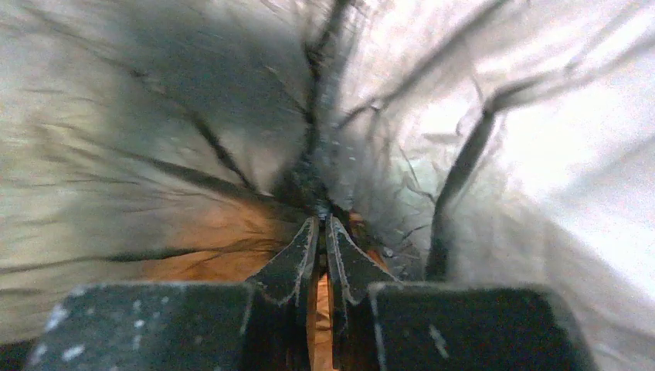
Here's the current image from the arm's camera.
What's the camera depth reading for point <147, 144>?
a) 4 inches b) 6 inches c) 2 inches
b) 6 inches
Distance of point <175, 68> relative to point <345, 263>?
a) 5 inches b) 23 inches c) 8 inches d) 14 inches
a) 5 inches
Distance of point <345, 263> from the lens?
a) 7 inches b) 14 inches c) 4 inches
c) 4 inches
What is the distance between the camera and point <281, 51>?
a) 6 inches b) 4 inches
a) 6 inches
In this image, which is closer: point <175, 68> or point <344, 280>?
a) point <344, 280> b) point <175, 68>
a) point <344, 280>
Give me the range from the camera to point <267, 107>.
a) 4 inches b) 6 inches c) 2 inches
b) 6 inches
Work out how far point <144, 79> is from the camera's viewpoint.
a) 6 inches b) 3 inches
a) 6 inches
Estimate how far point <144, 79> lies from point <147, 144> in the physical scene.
1 inch.
